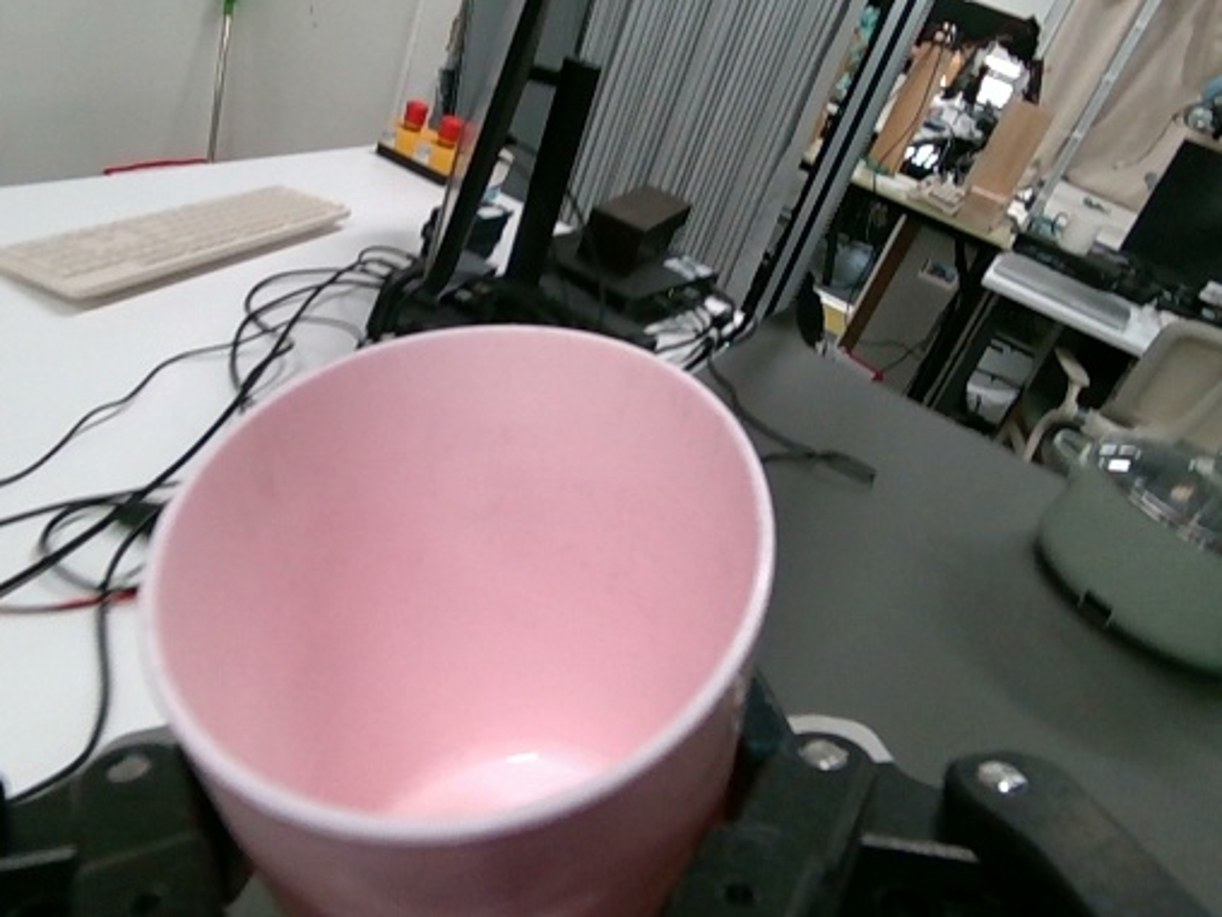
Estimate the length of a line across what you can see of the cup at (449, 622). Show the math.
Actual span ≈ 6.5 cm
Edges: (143, 622), (761, 622)
Span in the image = 761 − 143 = 618 px
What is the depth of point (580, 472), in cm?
14.4
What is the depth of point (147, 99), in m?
2.46
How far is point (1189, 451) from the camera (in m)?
1.02
